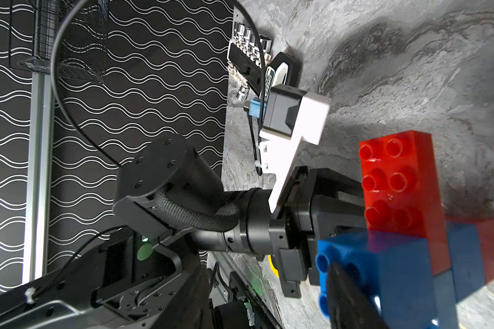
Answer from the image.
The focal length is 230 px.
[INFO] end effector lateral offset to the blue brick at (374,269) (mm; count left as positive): -38
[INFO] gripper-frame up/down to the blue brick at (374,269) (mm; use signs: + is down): -15
